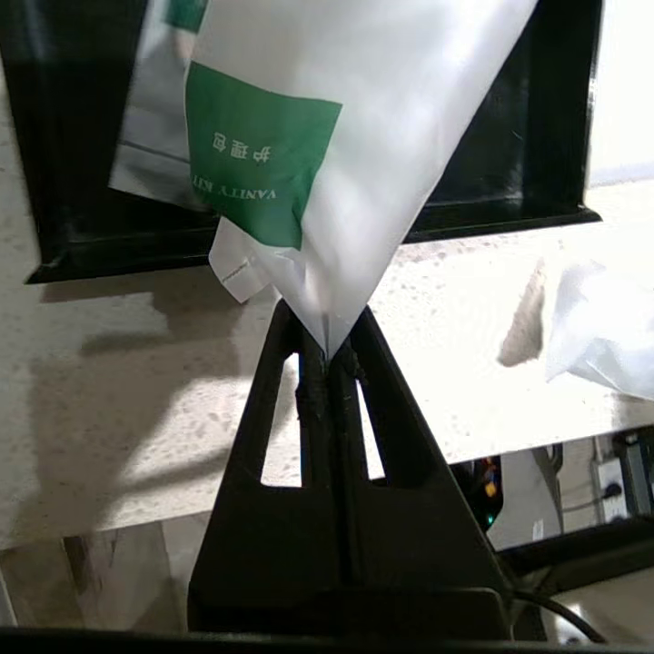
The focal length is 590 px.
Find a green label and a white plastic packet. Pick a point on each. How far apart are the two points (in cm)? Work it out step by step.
Green label: at (260, 130), depth ≈ 8.4 cm
White plastic packet: at (623, 328), depth ≈ 26.1 cm
Offset in the image plane ≈ 16.0 cm
Depth offset = 26.1 - 8.4 = 17.7 cm
Distance = √(offset in the image plane² + depth offset²) = √(16.0² + 17.7²) = 23.9 cm
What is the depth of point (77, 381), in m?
0.261
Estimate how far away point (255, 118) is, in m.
0.084
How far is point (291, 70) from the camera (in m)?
0.080
